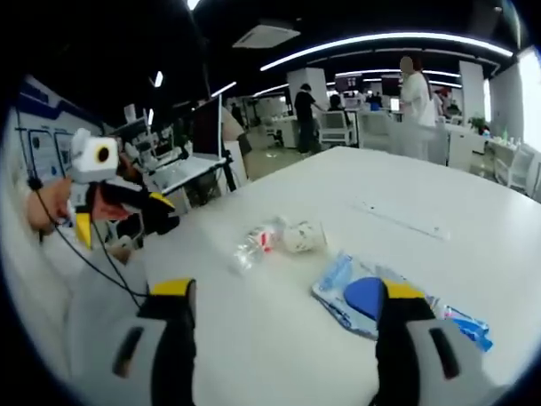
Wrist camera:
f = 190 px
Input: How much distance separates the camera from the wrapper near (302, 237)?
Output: It's about 365 millimetres away.
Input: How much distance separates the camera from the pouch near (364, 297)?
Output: It's about 249 millimetres away.
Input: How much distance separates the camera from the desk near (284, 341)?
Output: It's about 227 millimetres away.
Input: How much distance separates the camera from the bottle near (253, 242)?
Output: It's about 380 millimetres away.
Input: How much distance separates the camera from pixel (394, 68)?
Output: It's about 3419 millimetres away.
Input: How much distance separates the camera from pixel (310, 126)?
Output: It's about 3375 millimetres away.
